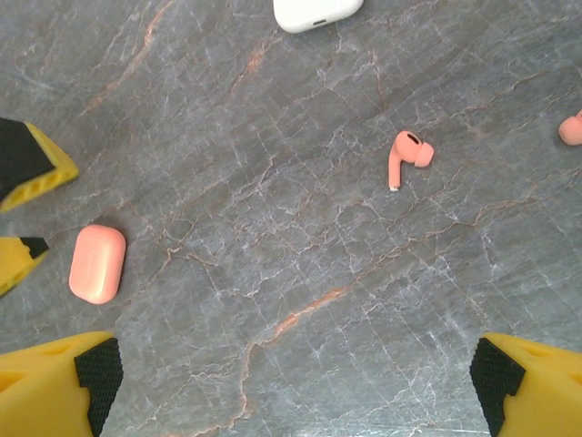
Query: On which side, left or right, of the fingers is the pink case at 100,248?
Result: Left, that's it.
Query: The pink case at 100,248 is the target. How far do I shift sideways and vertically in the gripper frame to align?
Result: Move the gripper 15.1 centimeters left and 7.0 centimeters down.
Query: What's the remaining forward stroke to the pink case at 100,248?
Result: I'd say 16.7 centimeters.
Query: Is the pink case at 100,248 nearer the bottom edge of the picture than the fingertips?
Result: No.
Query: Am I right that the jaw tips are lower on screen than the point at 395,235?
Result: Yes.
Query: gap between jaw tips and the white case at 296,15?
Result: It's 20.4 centimeters.
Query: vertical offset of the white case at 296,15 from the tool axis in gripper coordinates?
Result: It's 8.8 centimeters up.
